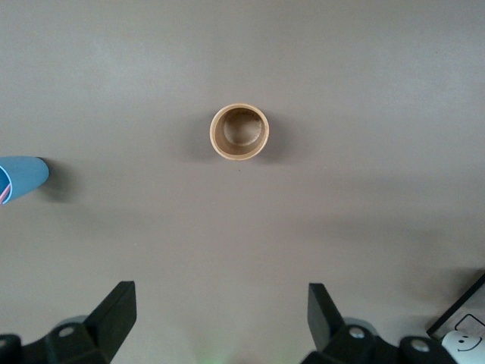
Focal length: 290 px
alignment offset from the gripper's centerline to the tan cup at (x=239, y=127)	6mm right, then 117mm up
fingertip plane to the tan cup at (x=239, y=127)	374mm
